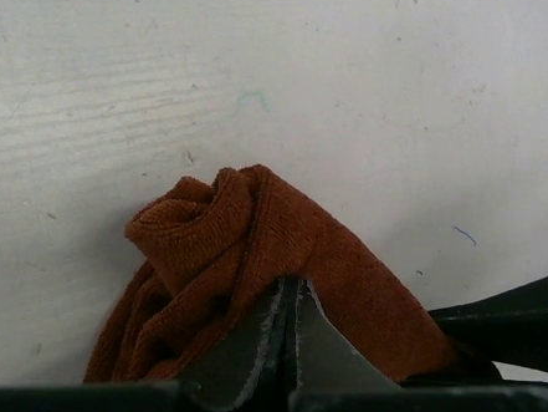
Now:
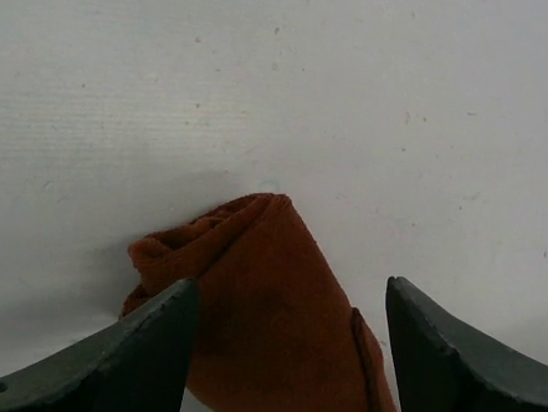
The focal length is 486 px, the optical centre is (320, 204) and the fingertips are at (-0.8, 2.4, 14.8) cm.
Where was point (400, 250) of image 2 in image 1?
[416, 161]
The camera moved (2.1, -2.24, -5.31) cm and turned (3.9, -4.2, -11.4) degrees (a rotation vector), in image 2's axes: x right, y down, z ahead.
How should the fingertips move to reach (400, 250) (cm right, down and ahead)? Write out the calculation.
Match in image 1: (416, 161)
Lens distortion: small
Corrected for the turn = (416, 161) rotated by (-3.9, 4.2, 11.4) degrees = (457, 217)
Disparity in x = 457 − 400 = 57 px
Pixels from centre = 457 − 320 = 137 px
Depth = (focal length × move right − pixels from centre × move ahead) / disparity = (486 × 2.1 − 137 × (-5.31)) / 57 = (1020.6 − (-727.47)) / 57 = 1748.07 / 57 = 30.7 cm
Right of the camera = (x − centre x) × depth / focal length = (400 − 320) × 30.7 / 486 = 5.1 cm
Down from the camera = (y − centre y) × depth / focal length = (250 − 204) × 30.7 / 486 = 2.9 cm
From the fingertips = (right, down, depth) − fingertips = (5.1, 2.9, 30.7) − (-0.8, 2.4, 14.8) = (5.9, 0.5, 15.9) cm
Between the fingers? no
